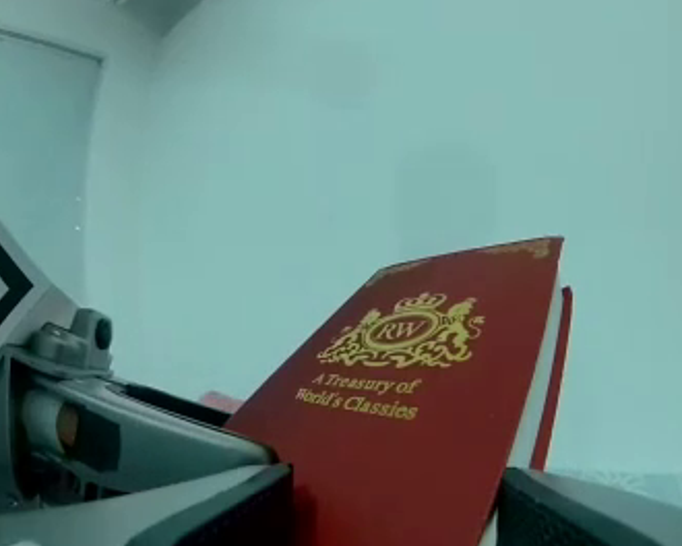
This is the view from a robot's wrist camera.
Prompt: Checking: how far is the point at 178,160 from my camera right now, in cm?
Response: Estimated at 140.8 centimetres.

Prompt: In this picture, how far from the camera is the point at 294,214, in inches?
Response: I'd say 39.9 inches.

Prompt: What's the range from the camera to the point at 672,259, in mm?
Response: The depth is 453 millimetres.

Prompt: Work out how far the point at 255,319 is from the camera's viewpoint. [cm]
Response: Depth: 111.1 centimetres.

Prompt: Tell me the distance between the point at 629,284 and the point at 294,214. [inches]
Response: My estimate is 37.0 inches.

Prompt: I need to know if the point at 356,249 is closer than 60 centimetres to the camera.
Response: no

